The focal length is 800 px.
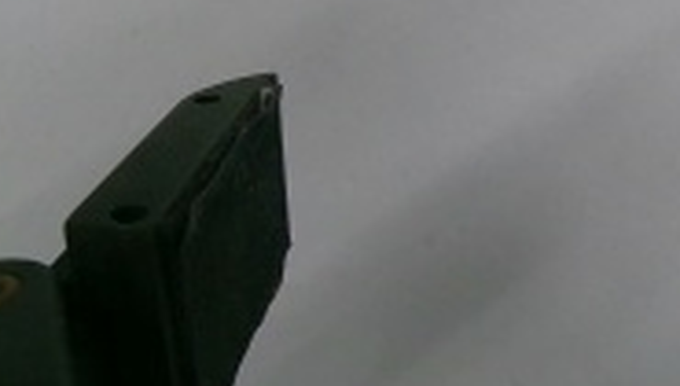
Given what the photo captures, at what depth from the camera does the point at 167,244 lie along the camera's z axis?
75mm

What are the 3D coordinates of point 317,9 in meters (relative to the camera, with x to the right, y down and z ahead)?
(-0.004, -0.037, 0.163)

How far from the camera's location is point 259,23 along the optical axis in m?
0.16

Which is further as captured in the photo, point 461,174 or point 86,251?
point 461,174

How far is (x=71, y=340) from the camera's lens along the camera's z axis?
0.07 m

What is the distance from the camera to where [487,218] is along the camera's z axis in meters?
0.15

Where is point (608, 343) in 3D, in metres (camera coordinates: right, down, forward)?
(0.051, 0.029, 0.149)

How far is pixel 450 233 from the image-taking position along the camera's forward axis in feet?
0.51

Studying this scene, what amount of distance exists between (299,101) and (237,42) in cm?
1.7

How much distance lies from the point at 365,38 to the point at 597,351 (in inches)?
3.01

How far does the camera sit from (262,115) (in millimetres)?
98

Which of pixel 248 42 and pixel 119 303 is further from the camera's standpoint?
pixel 248 42

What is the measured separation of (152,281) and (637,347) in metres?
0.11

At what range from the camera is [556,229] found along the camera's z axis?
153 millimetres

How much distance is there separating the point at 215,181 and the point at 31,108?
9.8 cm

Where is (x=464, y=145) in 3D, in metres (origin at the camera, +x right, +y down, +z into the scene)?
(0.025, -0.009, 0.156)

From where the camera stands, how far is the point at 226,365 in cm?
8.6

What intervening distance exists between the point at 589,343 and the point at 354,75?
7.0 cm

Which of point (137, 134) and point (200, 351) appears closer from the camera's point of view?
point (200, 351)

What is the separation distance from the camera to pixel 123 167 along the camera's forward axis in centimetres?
8.5

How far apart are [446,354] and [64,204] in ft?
0.26
